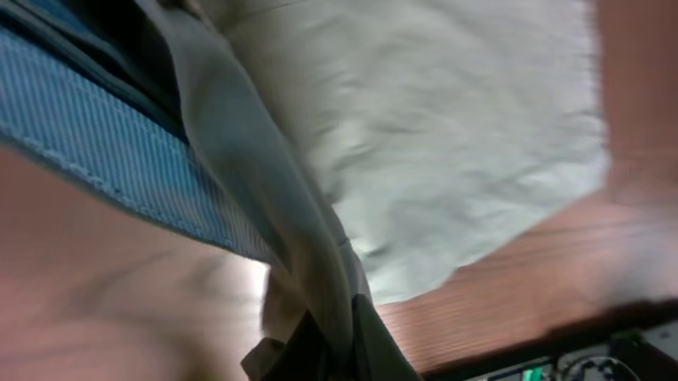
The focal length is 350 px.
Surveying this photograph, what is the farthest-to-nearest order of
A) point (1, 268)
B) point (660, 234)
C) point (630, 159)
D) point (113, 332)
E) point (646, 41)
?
point (660, 234)
point (630, 159)
point (646, 41)
point (113, 332)
point (1, 268)

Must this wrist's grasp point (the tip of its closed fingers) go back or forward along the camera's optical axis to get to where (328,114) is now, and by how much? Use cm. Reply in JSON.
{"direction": "forward", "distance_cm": 19.1}

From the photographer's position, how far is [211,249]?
29.4 centimetres

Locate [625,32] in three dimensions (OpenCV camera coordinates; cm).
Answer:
(27.8, -15.6, 33.3)

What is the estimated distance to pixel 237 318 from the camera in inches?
12.45

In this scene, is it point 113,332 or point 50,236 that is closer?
point 50,236

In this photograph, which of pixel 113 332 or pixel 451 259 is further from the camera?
pixel 451 259

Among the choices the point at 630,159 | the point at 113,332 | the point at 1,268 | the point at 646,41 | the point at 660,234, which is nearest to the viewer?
the point at 1,268

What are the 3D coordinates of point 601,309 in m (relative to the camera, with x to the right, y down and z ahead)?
(0.328, 0.149, 0.428)

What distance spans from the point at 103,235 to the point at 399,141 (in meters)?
0.26

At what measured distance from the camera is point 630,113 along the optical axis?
360 millimetres

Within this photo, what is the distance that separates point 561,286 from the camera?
402 mm

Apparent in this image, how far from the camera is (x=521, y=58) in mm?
315

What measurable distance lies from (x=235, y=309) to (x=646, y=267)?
0.49 meters

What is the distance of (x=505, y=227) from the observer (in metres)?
0.36

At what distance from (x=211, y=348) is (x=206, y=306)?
0.149ft

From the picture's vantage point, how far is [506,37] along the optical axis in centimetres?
30.6

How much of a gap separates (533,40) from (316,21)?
20.1 centimetres

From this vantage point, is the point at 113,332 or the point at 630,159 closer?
the point at 113,332

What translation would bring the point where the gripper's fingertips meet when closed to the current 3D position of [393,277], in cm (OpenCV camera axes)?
(5.2, 5.1, 24.2)

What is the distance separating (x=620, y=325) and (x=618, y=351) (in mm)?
37

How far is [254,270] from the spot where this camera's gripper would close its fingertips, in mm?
229

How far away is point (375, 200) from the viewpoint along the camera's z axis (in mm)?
315

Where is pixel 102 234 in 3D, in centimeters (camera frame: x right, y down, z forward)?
(-19.0, 3.4, 27.1)

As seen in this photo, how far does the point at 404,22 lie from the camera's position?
0.28 meters

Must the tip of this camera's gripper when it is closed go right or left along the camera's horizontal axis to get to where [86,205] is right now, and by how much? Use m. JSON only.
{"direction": "left", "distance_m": 0.196}

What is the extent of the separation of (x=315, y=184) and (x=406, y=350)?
215mm
